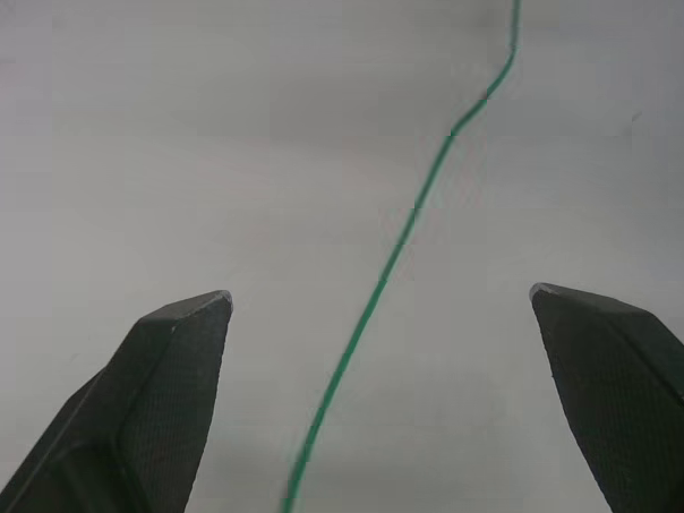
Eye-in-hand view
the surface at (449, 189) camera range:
7.8 inches.
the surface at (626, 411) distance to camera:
2.7 inches.
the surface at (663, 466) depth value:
2.4 inches.
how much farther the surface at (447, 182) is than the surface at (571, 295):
4.5 inches.
